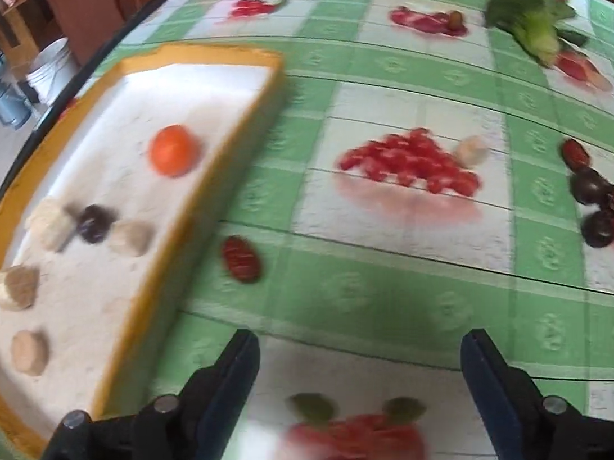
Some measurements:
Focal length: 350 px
Query: Which way would a fan aimed from the red fruit at <240, 258> at the dark plum push the air, left or right as seen by the camera?
Result: left
Query: After a horizontal flip (left swapped with right), which half of the image would the dark plum be in, left or right?
Result: right
